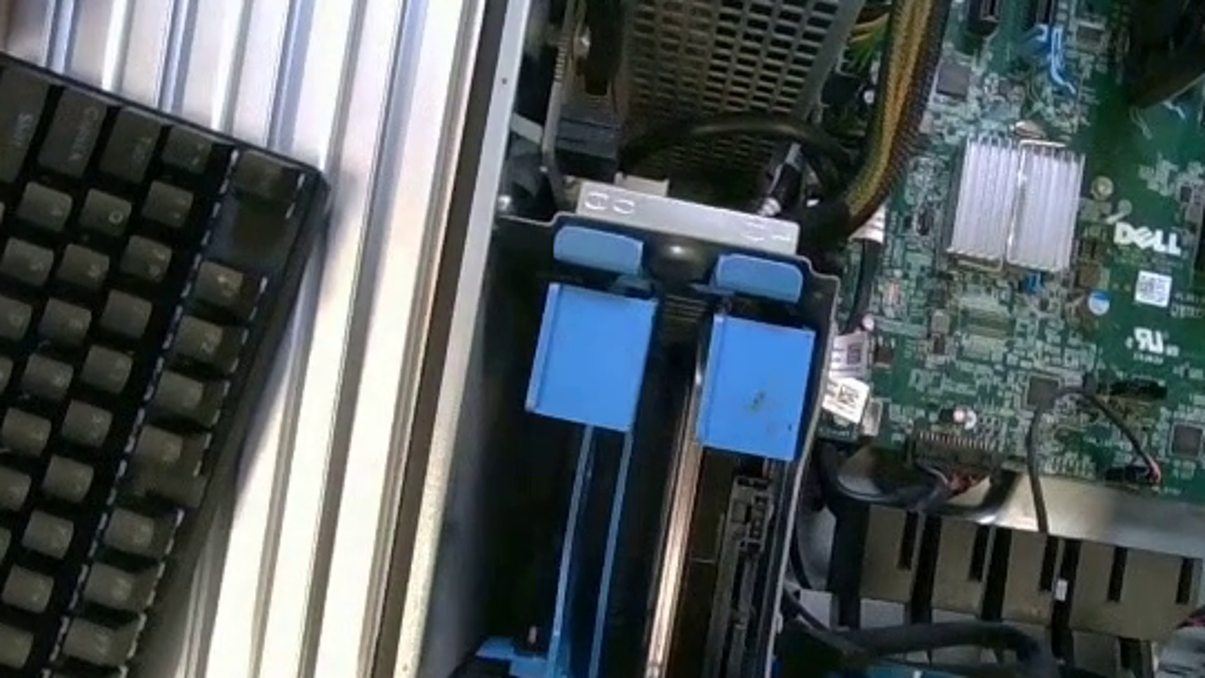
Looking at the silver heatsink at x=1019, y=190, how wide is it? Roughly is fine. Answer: about 4 cm
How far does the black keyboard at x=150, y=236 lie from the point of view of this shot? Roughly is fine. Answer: about 29 cm
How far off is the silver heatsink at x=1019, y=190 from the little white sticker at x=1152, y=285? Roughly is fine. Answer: about 6 cm
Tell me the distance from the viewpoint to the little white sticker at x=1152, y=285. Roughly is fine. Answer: about 32 cm
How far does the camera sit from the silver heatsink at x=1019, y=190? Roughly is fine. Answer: about 31 cm
